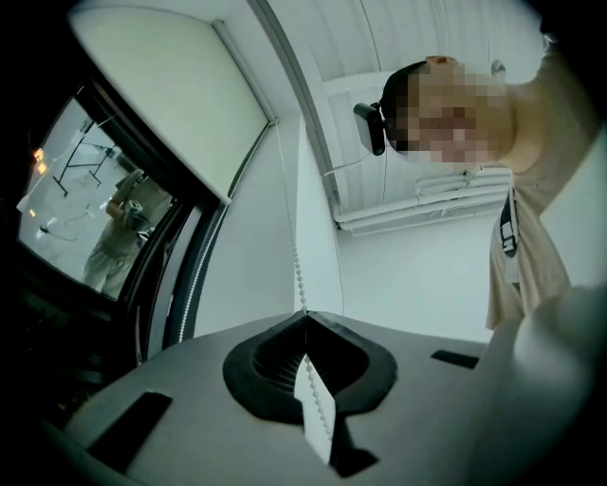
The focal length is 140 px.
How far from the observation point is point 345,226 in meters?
1.669

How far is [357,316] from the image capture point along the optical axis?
4.657 ft

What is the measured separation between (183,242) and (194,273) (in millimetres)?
84

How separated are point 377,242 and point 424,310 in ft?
3.241

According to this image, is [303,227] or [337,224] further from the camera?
[337,224]

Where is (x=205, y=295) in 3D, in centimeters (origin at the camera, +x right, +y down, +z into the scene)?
(-21.8, 11.7, 27.2)

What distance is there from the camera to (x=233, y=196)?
44.0 cm

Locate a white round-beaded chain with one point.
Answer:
(299,271)

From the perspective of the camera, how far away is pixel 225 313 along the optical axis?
233 mm

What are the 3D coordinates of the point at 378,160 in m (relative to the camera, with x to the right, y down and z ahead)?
(0.798, -0.871, 1.307)

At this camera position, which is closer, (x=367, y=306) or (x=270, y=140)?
(x=270, y=140)

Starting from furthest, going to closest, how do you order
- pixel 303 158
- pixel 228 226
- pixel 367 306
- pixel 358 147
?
pixel 367 306 → pixel 358 147 → pixel 303 158 → pixel 228 226

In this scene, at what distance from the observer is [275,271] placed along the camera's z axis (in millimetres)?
237

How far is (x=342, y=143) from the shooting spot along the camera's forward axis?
1.186m

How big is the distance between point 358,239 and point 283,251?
178.8cm

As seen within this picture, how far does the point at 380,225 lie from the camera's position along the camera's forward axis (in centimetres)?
176.4

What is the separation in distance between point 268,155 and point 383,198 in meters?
1.764

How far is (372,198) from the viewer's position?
1.780 m
